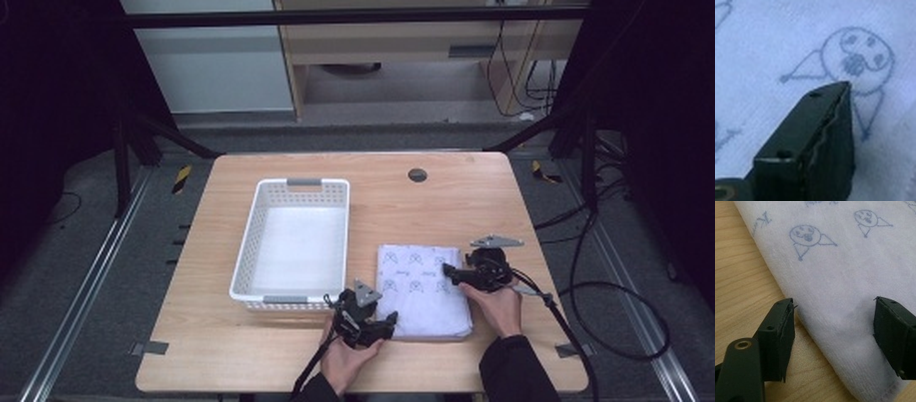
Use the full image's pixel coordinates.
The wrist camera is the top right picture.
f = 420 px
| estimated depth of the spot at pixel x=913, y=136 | 8.9 cm |
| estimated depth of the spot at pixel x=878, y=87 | 9.9 cm |
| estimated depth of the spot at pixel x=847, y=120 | 8.3 cm |
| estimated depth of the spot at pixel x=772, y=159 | 6.5 cm |
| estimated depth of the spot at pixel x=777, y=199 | 6.6 cm |
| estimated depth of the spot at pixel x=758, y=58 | 11.4 cm |
